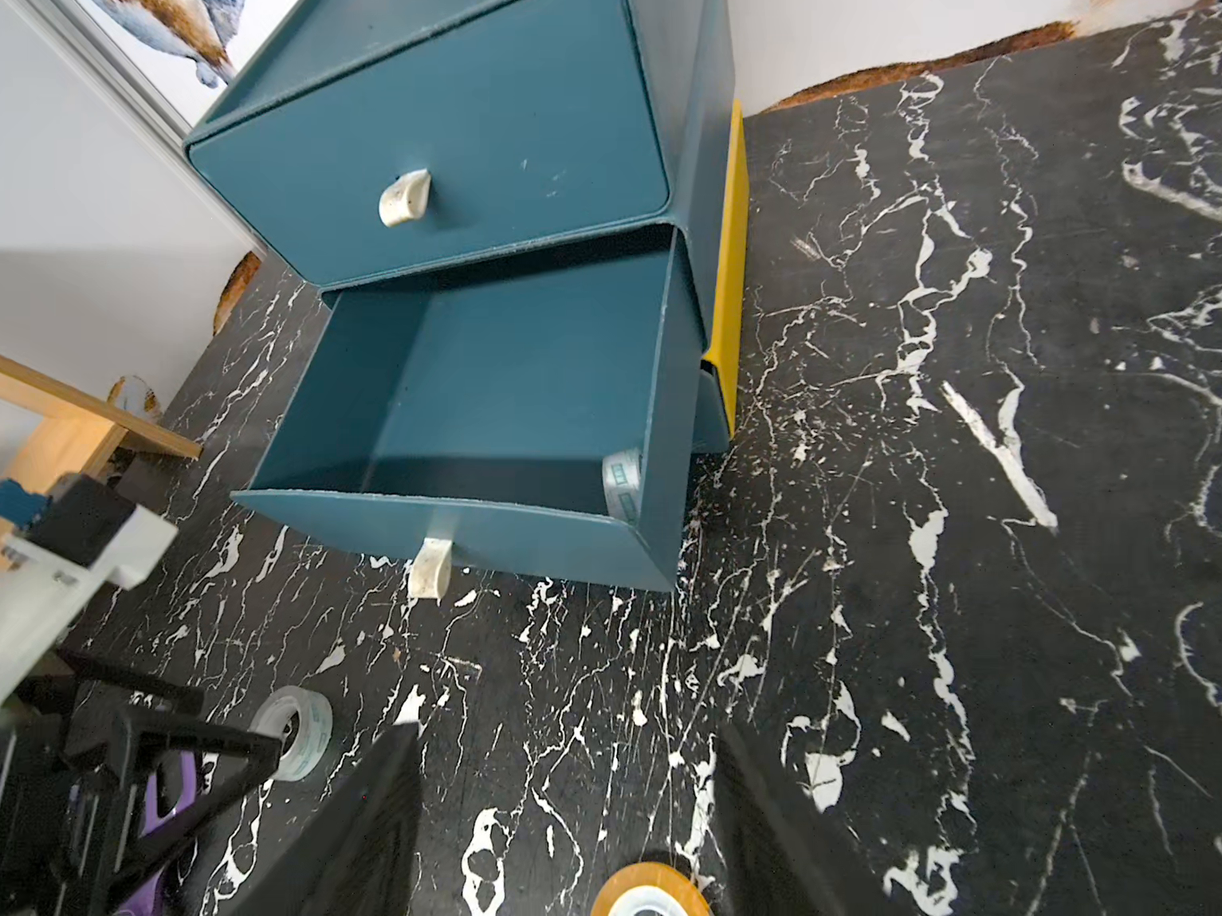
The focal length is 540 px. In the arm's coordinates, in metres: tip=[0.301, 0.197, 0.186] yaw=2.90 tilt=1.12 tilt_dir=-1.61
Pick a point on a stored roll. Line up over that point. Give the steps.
Stored roll: pixel (621, 480)
Going straight down, the gripper lands at: (729, 811)
Gap right in the image: about -0.005 m
Gap up in the image: about 0.085 m
Image right, in the arm's axes = (cos(yaw), sin(yaw)) = (cos(2.90), sin(2.90)) = (-0.971, 0.239)
Image up, in the arm's axes = (-sin(yaw), cos(yaw)) = (-0.239, -0.971)
Move = gap right * image right + gap up * image up = -0.005 * (-0.971, 0.239) + 0.085 * (-0.239, -0.971) = (-0.015, -0.084) m
Goal = tip + move = (0.301, 0.197) + (-0.015, -0.084) = (0.286, 0.113) m
Length of the move = sqrt((-0.015)^2 + (-0.084)^2) = 0.085 m
Lined up before moving (within 0.02 m)? 0.085 >= 0.02, so no
